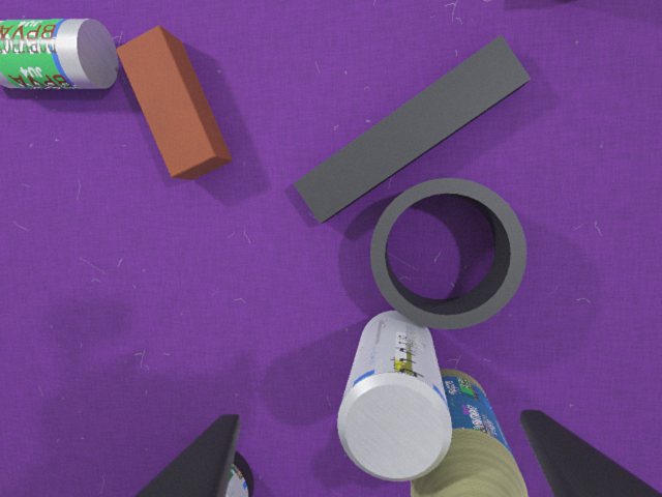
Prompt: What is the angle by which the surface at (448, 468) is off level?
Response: 62°

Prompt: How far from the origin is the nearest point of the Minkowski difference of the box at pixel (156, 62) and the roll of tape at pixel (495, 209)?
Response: 12 centimeters

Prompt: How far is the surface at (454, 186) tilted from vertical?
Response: 90°

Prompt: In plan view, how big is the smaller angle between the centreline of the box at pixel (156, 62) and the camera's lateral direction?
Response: 67°

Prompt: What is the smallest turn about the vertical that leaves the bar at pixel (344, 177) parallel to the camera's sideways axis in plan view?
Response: 34°

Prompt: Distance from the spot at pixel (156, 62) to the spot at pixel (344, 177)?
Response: 15 centimeters

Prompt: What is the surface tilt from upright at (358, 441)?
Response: 90°

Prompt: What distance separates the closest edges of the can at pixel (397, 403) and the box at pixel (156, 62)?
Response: 16 centimeters

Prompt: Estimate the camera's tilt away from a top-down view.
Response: 10°

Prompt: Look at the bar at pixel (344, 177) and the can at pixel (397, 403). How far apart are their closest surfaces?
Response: 8 centimeters

